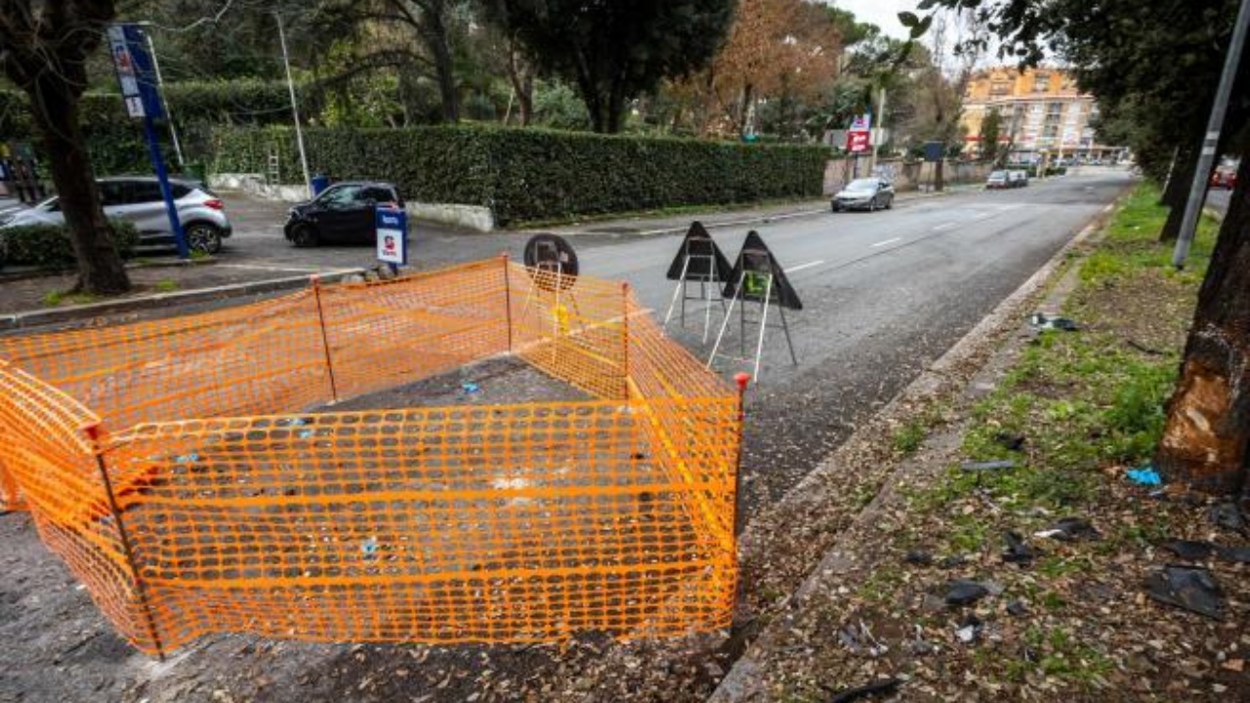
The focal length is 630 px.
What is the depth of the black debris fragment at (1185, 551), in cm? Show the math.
Opposite edges: (1162, 544), (1214, 548)
Real span ≈ 24.6 cm
Span in the image = √((1214 − 1162)² + (548 − 544)²) = 52 px
Depth = focal length × real span / span in the image = 630 × 24.6 / 52 = 298.0 cm
